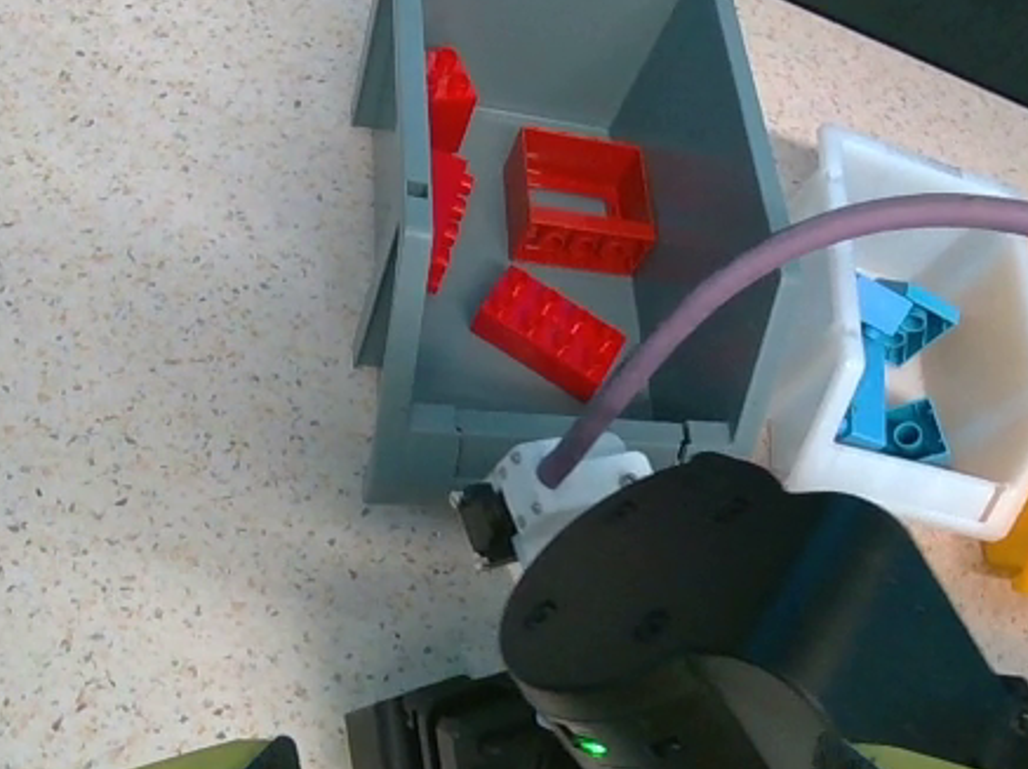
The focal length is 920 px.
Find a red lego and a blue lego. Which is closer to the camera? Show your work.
Red lego: pixel (553, 337), depth ≈ 41.2 cm
Blue lego: pixel (913, 433), depth ≈ 46.1 cm
Comparison: 41.2 < 46.1
Closer: red lego
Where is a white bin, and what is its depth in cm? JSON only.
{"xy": [993, 384], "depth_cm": 45.4}
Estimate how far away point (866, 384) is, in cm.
44.5
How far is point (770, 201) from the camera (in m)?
0.355
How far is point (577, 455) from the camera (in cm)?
22.4
